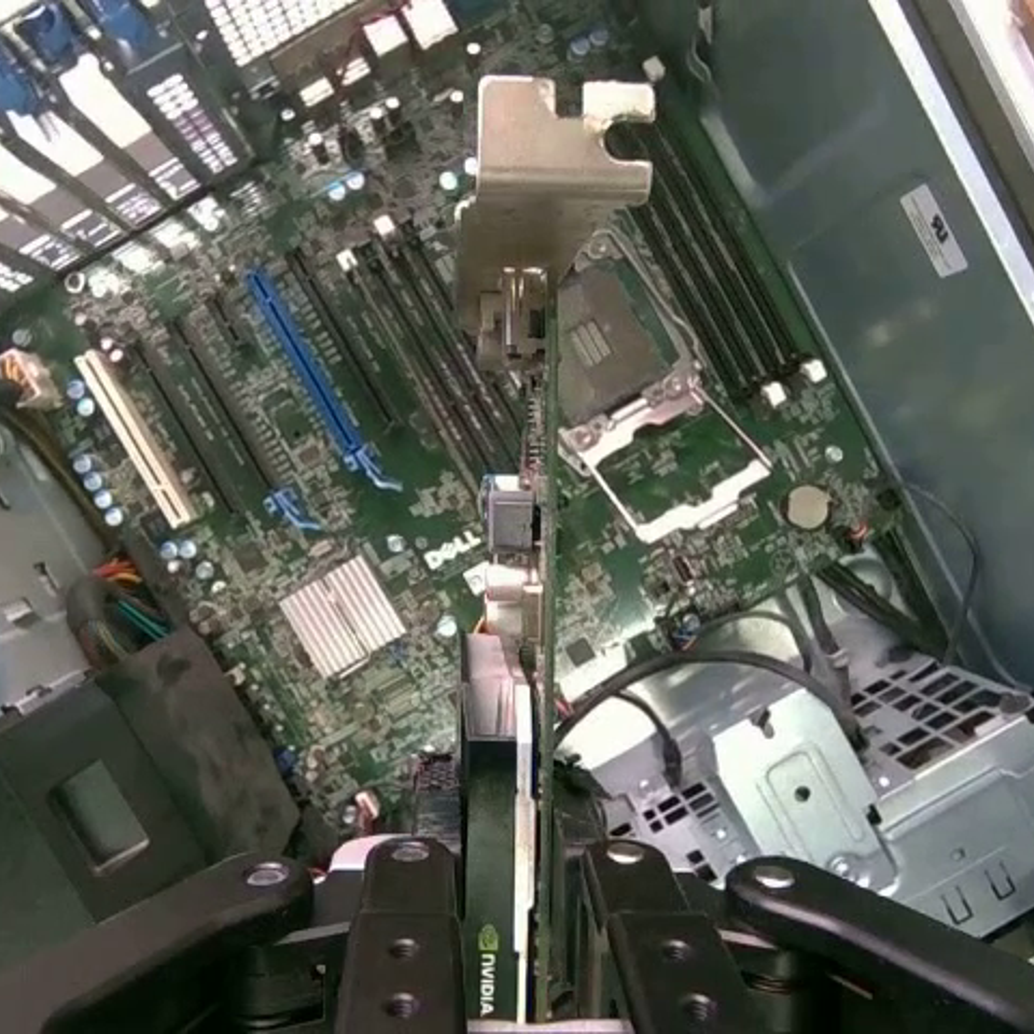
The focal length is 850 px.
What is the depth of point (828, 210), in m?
0.325
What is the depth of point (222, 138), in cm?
34.2
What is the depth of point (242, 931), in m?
0.090
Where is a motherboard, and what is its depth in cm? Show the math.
Pixel: (278, 418)
Opposite edges: (159, 562), (750, 220)
Apparent span = √((750 − 159)² + (562 − 220)²) = 683 px
Physical span ≈ 30.8 cm
Distance = focal length × physical span ÷ apparent span = 850 × 30.8 ÷ 683 = 38.3 cm
